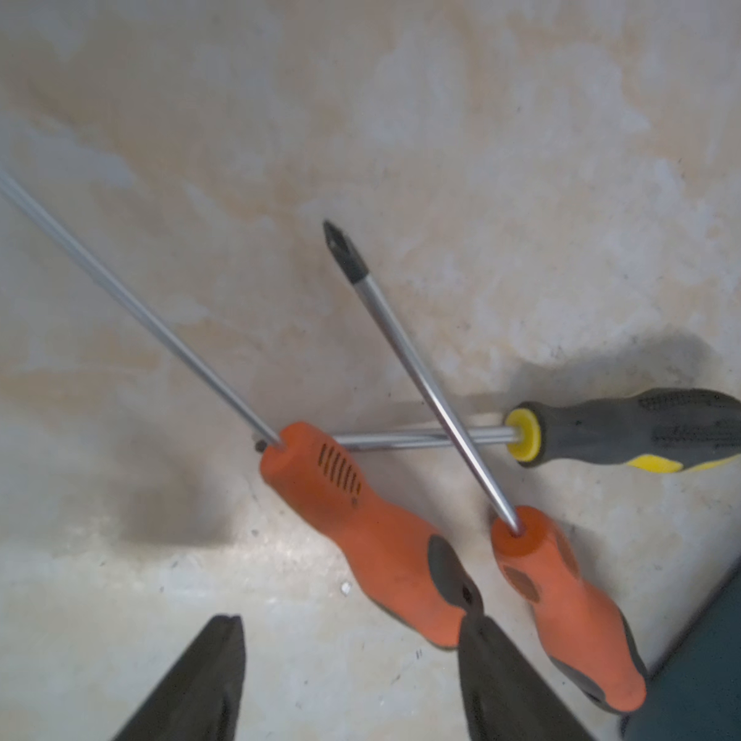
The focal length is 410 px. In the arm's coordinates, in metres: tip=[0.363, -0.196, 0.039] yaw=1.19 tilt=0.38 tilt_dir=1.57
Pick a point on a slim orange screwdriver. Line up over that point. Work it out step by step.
Slim orange screwdriver: pixel (409, 572)
Spot straight below the gripper: (305, 549)
Error right in the image ≈ 0.019 m
Error up in the image ≈ 0.006 m (as if seen from straight overhead; perspective puts the point's pixel below the landing spot)
Image right, in the arm's axes = (cos(yaw), sin(yaw)) = (cos(1.19), sin(1.19)) = (0.372, 0.928)
Image up, in the arm's axes = (-sin(yaw), cos(yaw)) = (-0.928, 0.372)
Move = error right × image right + error up × image up = 0.019 × (0.372, 0.928) + 0.006 × (-0.928, 0.372) = (0.001, 0.020) m
Target = tip + move = (0.363, -0.196) + (0.001, 0.020) = (0.364, -0.176) m
Length of the move = √(0.001² + 0.020²) = 0.02002 m
Lined up already (within 0.02 m)? 0.02002 ≥ 0.02, so no
